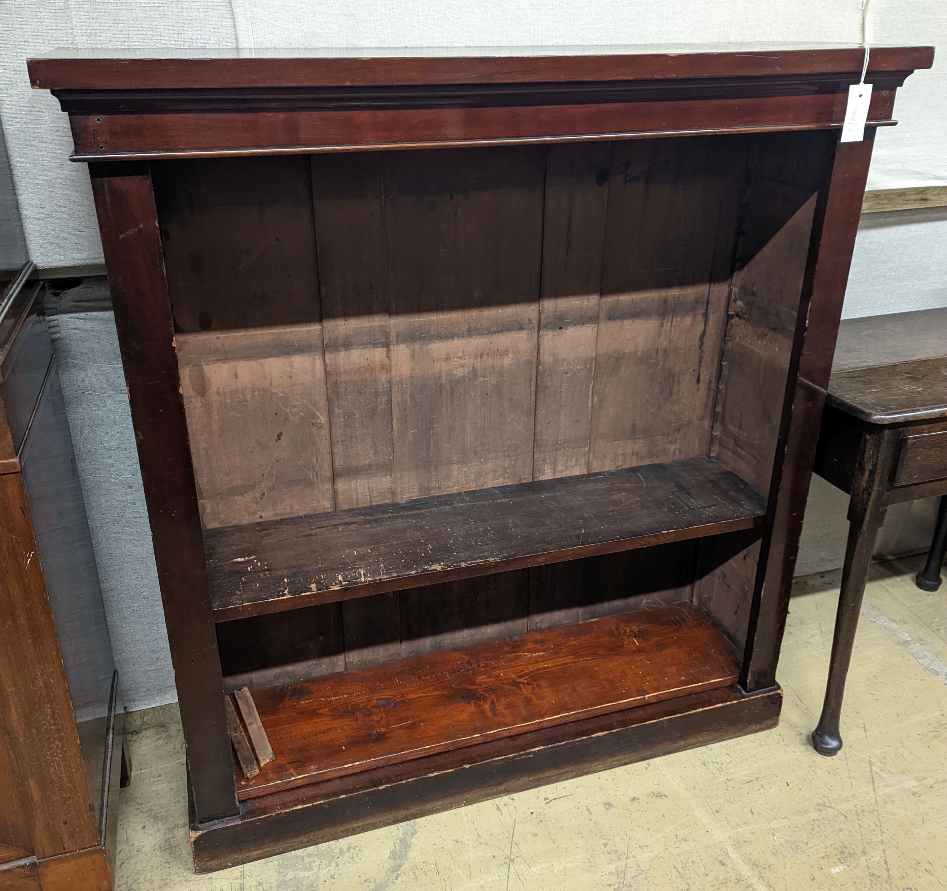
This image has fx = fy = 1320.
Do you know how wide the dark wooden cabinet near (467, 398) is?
Approximately 1.26 meters.
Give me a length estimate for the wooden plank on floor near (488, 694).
Approximately 0.80 meters.
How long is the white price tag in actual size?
Approximately 0.08 meters.
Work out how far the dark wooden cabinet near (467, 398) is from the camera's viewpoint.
Approximately 2.00 meters.
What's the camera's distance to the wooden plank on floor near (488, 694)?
Approximately 2.09 meters.
